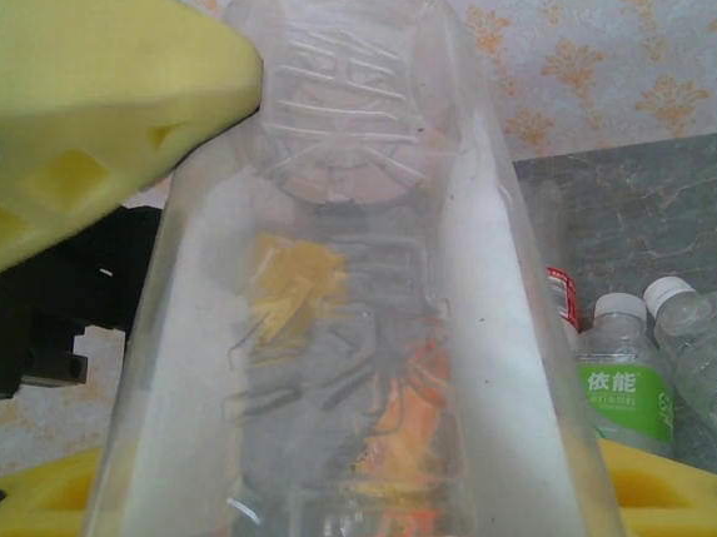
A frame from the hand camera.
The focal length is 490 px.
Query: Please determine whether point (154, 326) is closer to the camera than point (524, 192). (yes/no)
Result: Yes.
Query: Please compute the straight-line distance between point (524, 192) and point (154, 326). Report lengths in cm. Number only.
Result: 52.2
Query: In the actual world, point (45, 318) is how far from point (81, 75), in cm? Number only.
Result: 11.0
